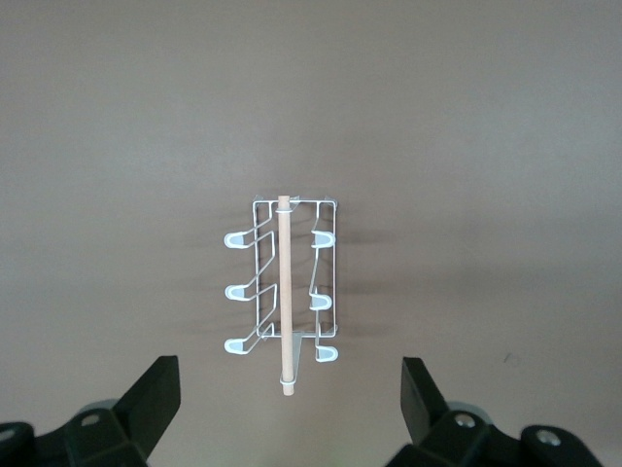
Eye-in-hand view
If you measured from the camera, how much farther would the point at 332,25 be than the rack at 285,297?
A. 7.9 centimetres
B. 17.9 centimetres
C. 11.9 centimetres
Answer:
C
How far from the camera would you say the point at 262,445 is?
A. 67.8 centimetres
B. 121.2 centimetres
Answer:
A
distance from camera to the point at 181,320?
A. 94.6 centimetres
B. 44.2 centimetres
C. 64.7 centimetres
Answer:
C
